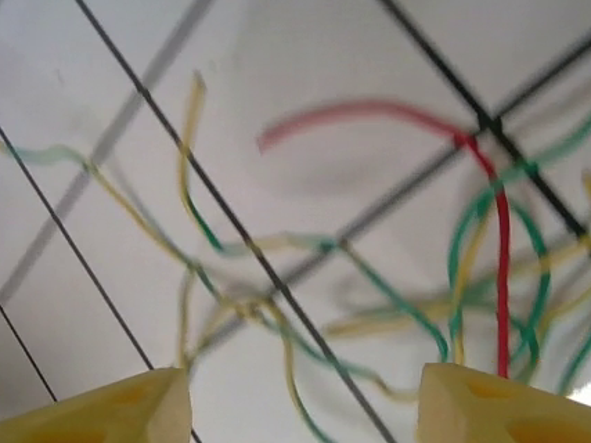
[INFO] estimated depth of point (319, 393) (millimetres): 218
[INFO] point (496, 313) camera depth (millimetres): 170
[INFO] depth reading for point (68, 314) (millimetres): 301
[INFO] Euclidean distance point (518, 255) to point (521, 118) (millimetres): 40
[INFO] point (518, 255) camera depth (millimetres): 162
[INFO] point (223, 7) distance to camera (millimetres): 193
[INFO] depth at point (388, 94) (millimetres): 170
